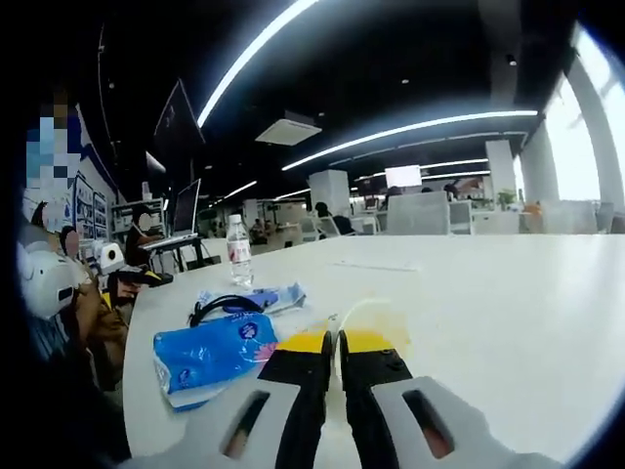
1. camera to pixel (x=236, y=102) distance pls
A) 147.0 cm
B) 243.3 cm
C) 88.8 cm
B
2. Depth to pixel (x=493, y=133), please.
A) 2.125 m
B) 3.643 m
B
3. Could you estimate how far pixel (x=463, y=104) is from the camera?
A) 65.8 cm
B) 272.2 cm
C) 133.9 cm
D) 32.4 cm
B
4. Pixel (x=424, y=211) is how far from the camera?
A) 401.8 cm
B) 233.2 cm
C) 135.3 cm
C
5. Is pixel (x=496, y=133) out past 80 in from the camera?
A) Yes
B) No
A
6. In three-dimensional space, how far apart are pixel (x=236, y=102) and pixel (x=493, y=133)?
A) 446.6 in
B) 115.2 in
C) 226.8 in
C
